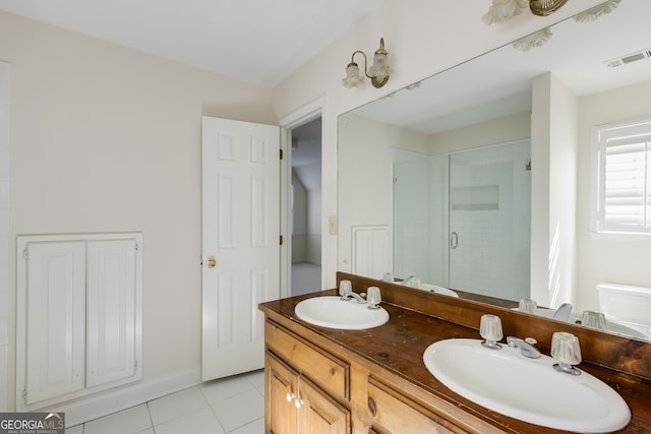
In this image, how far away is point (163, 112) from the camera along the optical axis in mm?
2094

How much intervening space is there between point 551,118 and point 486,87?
0.91 feet

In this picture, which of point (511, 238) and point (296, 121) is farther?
point (296, 121)

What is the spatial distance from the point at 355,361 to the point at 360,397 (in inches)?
4.6

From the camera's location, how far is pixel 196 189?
222cm

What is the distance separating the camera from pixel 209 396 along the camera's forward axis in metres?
2.07

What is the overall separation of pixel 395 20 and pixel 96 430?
9.16 feet

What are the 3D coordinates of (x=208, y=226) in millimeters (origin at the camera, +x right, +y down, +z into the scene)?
(-863, 67, 2182)

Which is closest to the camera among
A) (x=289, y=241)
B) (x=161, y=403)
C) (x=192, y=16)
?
(x=192, y=16)

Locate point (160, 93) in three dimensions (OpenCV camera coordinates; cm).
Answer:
(-116, -87, 208)

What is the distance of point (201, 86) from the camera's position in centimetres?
225

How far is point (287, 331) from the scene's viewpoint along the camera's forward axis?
1303 millimetres

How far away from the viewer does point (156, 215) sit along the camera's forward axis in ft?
6.80

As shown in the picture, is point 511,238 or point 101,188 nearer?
point 511,238

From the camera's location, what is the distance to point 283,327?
133cm

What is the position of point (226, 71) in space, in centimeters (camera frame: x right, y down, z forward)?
(-76, -112, 229)

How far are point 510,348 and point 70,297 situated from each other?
2271mm

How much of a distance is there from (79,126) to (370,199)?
1828 mm

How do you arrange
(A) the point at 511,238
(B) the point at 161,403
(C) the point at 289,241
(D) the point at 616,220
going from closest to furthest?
1. (D) the point at 616,220
2. (A) the point at 511,238
3. (B) the point at 161,403
4. (C) the point at 289,241

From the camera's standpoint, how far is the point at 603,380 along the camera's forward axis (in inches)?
30.4

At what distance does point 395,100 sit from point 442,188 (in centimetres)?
53

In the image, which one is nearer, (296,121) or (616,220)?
(616,220)

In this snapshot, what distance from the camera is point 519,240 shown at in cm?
110
